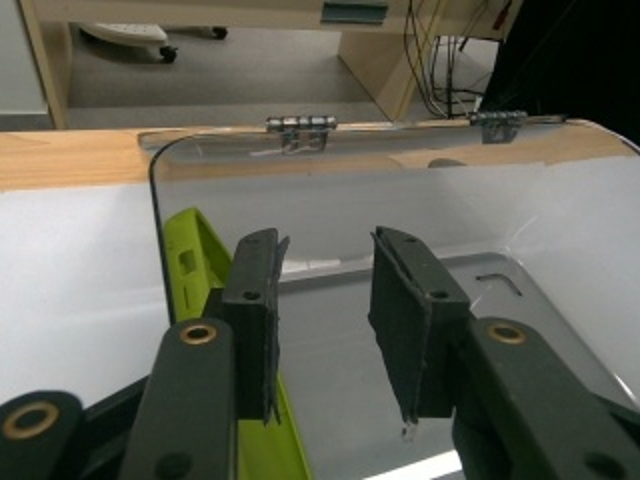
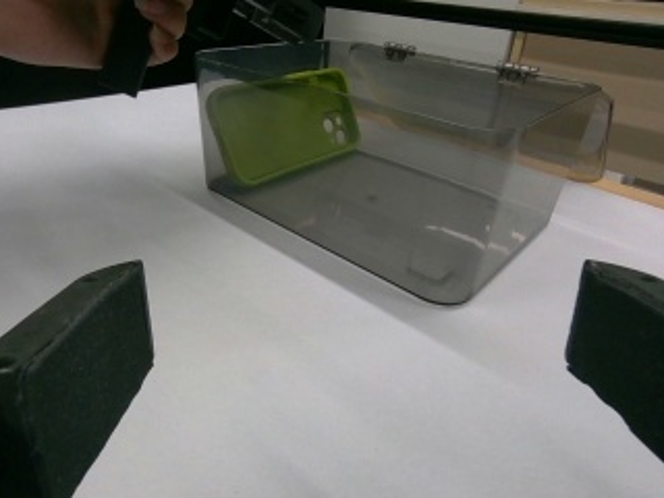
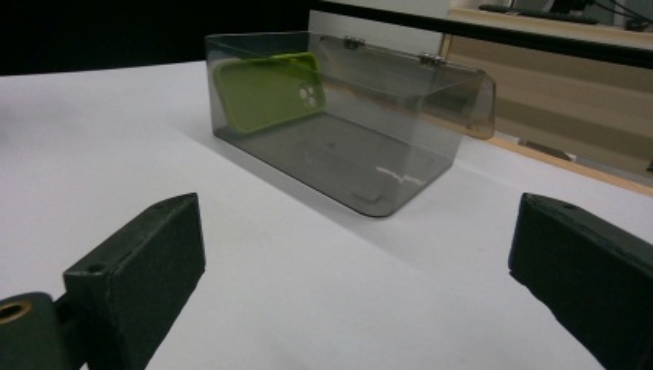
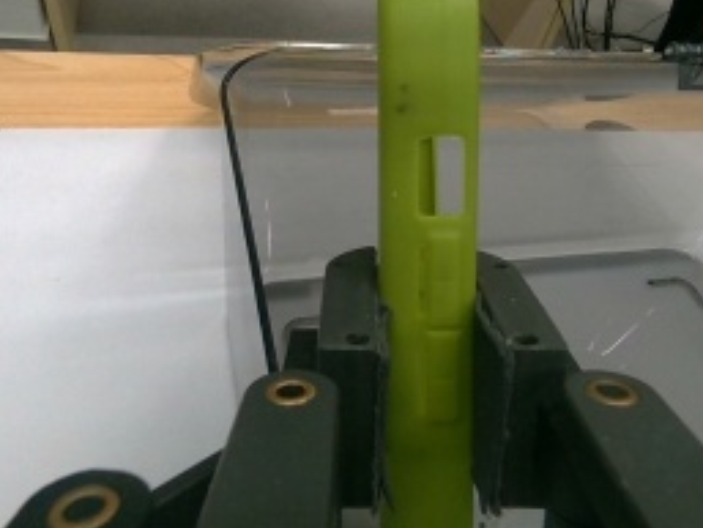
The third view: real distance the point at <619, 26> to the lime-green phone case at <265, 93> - 1.48 metres
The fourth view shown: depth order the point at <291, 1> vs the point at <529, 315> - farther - the point at <291, 1>
